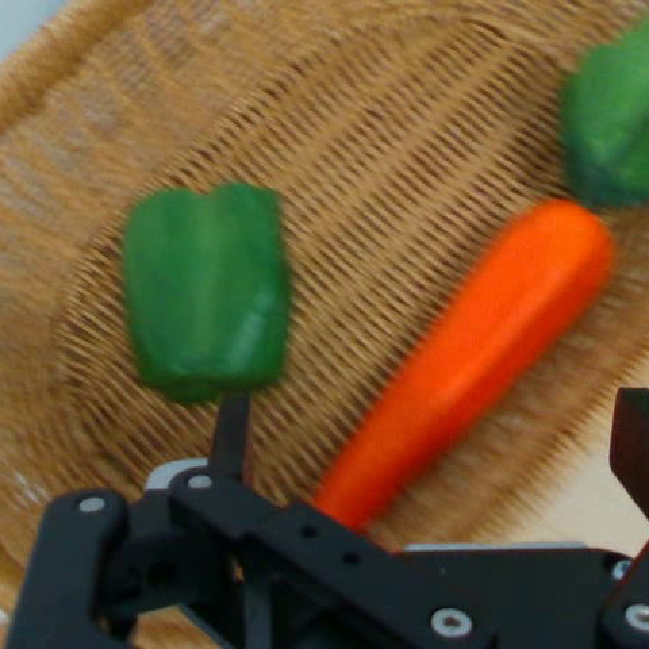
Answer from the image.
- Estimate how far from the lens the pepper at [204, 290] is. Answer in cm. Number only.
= 29
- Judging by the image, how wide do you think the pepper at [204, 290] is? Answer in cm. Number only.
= 6
